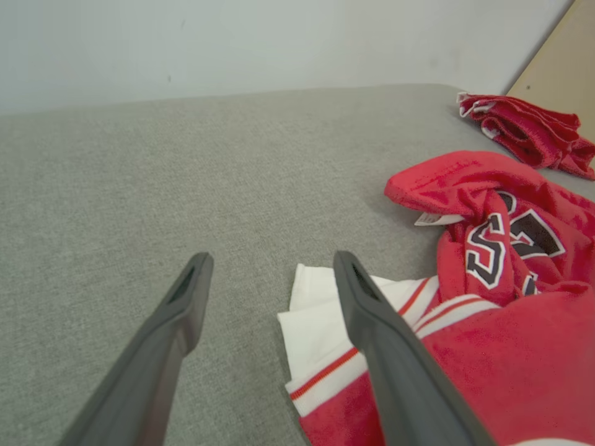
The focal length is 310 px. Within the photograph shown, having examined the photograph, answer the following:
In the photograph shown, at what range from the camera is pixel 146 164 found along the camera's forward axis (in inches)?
8.86

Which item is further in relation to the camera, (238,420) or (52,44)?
(52,44)

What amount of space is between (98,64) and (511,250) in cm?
59.3

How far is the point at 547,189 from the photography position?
262mm

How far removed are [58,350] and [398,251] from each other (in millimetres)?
209

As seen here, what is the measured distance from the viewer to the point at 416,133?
0.372 metres

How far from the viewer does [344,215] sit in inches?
9.35

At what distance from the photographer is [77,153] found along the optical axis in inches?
8.57

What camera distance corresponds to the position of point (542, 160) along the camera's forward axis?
14.97 inches

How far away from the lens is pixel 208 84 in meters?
0.593

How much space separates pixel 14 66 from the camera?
394mm

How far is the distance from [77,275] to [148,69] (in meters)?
0.487

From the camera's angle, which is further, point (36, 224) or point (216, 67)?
point (216, 67)

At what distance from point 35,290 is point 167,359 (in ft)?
0.431

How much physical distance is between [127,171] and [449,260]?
0.231 meters

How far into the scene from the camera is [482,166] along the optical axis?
9.89 inches

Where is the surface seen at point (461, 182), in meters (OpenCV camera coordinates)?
(0.122, -0.030, 0.241)

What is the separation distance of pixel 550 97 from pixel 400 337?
1.470m

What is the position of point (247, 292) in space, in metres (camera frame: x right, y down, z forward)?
(-0.029, 0.040, 0.174)

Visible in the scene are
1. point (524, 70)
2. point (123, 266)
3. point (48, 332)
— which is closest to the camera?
point (48, 332)

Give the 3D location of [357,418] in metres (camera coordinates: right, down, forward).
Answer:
(0.026, 0.086, 0.139)

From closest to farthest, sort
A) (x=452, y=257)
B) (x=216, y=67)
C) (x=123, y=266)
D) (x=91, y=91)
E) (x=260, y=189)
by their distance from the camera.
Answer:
(x=123, y=266) < (x=452, y=257) < (x=260, y=189) < (x=91, y=91) < (x=216, y=67)

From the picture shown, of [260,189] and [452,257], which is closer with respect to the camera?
[452,257]
